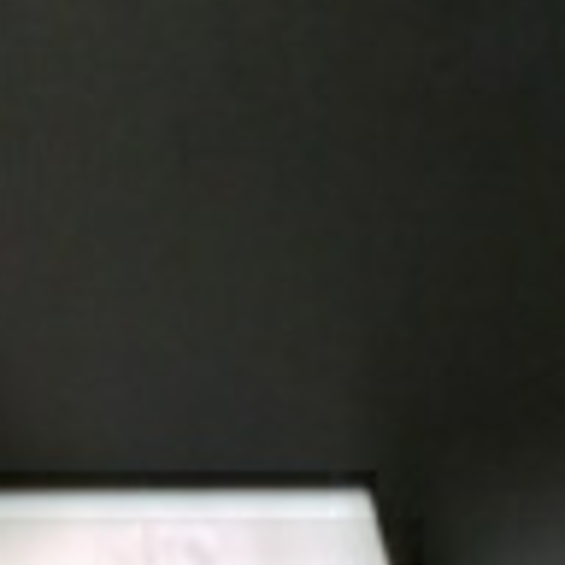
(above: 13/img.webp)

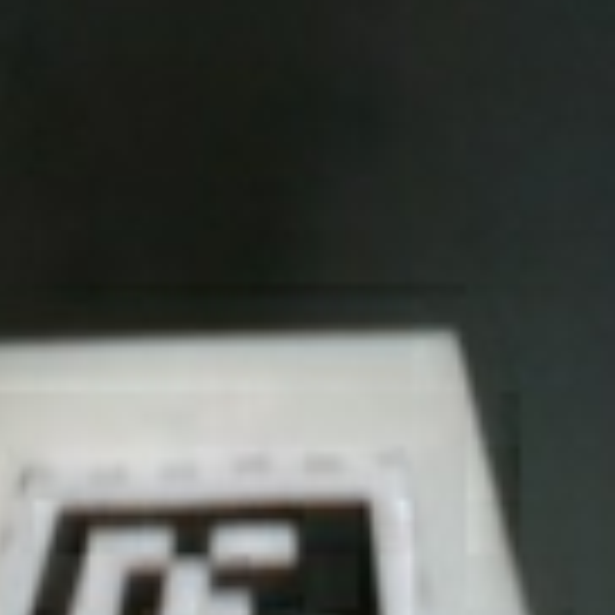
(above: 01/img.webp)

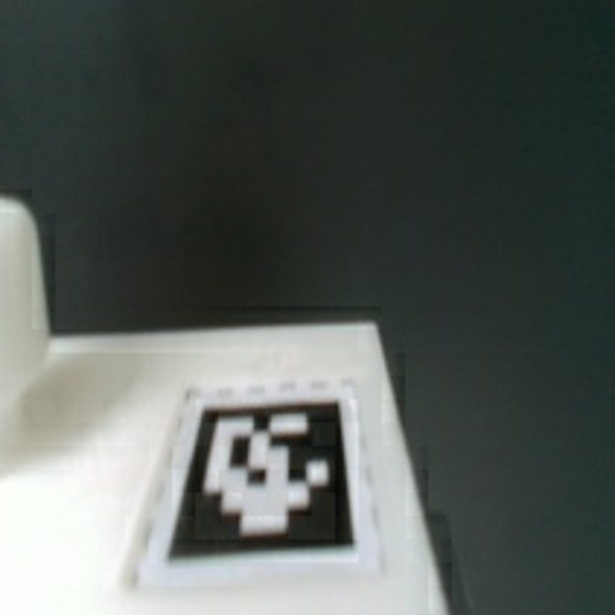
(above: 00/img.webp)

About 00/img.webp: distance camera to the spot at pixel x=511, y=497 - 6.7 inches
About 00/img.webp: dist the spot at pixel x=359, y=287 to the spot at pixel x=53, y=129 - 3.9 inches
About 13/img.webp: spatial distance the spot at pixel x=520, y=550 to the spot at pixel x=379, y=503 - 0.5 inches
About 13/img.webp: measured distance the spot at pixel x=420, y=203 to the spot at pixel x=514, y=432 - 0.6 inches
